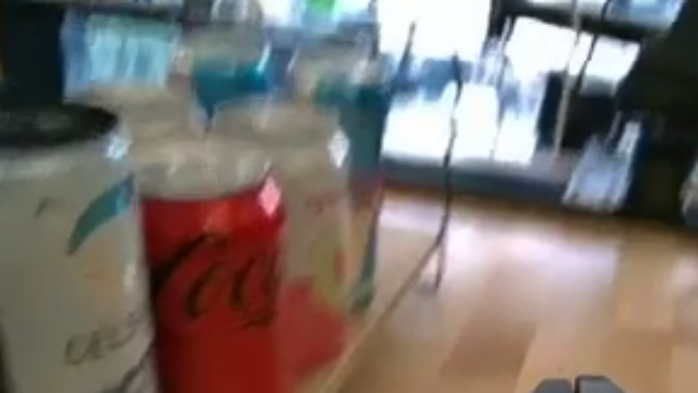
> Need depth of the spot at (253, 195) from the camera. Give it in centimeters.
28.4 cm.
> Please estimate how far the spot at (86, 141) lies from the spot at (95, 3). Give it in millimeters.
2384 mm.
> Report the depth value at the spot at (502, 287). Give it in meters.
0.578 m.
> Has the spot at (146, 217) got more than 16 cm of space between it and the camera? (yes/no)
Yes.
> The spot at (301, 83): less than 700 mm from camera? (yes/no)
Yes.
